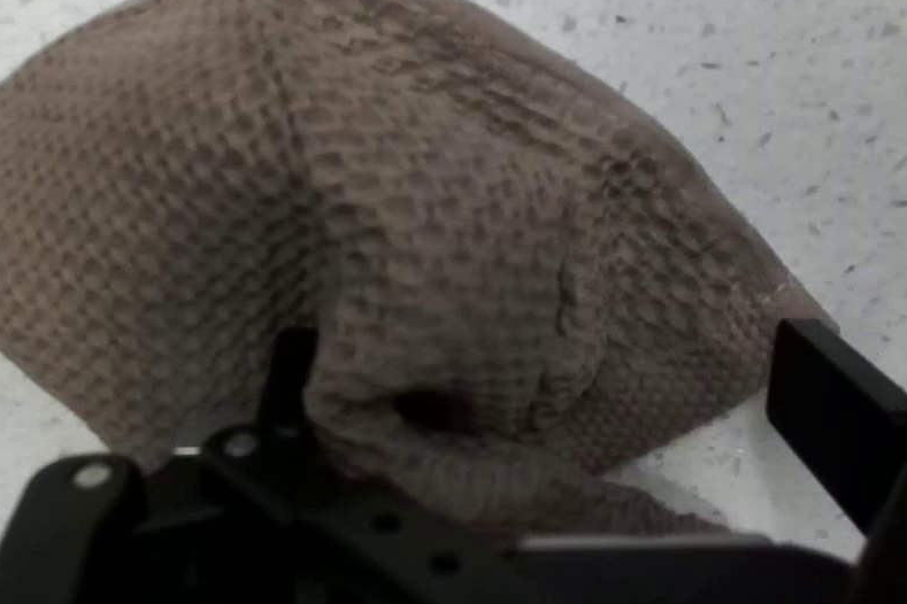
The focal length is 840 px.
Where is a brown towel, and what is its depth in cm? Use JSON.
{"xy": [291, 149], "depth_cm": 13.7}
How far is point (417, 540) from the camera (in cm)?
8.7
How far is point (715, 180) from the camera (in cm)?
16.8
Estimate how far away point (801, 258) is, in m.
0.170
